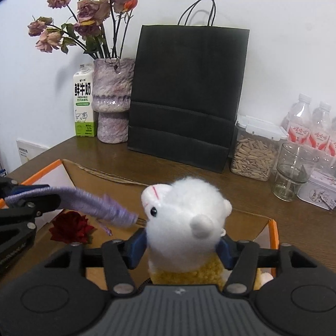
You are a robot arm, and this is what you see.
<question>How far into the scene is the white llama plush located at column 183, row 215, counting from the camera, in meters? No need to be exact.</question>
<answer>About 0.11 meters.</answer>
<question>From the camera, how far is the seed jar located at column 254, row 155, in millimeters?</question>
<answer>About 400 millimeters.</answer>
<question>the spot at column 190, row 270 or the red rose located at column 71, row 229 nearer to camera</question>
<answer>The spot at column 190, row 270.</answer>
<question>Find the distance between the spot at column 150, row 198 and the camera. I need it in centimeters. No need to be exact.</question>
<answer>About 13 centimeters.</answer>
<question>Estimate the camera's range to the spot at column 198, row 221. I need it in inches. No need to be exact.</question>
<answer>About 4 inches.</answer>
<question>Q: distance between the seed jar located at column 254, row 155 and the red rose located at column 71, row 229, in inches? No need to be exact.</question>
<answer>About 15 inches.</answer>
